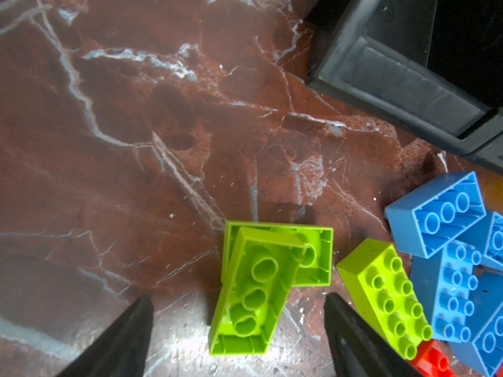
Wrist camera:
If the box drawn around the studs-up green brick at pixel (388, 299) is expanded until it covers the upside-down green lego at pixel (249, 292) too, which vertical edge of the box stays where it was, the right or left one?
right
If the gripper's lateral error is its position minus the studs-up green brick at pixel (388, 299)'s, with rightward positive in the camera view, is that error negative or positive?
negative
